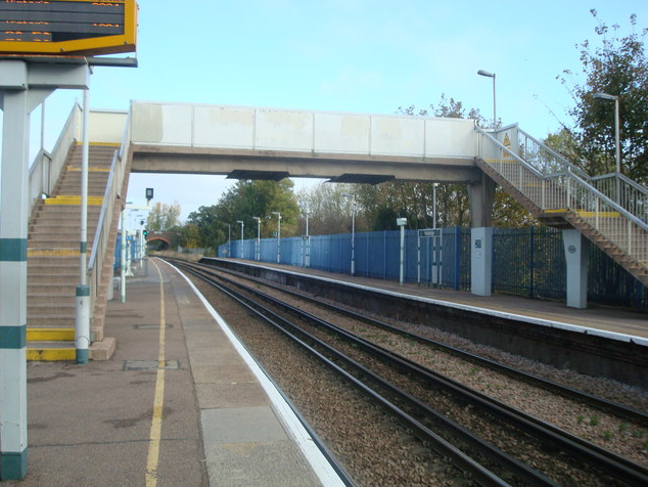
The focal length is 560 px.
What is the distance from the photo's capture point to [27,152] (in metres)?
4.39

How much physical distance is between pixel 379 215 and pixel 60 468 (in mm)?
35557

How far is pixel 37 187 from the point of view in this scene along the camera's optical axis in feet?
41.3

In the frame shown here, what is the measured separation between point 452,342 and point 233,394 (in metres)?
7.15

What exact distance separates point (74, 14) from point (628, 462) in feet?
21.1

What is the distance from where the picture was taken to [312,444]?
527cm

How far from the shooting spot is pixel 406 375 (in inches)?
366

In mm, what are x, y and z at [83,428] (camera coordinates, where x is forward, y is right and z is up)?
(5633, -2424, -1858)

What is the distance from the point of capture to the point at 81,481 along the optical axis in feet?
14.3

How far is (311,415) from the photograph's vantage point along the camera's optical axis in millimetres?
6996

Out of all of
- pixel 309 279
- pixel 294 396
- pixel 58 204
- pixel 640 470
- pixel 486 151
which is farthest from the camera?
pixel 309 279

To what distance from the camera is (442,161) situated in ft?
68.1

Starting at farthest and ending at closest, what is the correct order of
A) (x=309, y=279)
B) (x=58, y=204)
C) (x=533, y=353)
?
(x=309, y=279)
(x=58, y=204)
(x=533, y=353)

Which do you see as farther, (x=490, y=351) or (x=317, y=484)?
(x=490, y=351)

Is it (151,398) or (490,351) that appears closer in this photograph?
(151,398)

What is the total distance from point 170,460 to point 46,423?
1818 millimetres

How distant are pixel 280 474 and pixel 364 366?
5349mm

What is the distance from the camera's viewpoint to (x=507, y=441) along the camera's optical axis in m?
6.17

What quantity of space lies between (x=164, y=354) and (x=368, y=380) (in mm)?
3567

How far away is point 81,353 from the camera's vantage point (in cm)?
852

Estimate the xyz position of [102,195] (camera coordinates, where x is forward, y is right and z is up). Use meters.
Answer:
(13.89, -5.50, 1.18)

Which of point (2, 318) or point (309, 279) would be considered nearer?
point (2, 318)

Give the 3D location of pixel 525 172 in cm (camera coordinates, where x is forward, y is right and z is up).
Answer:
(1789, 646, 227)
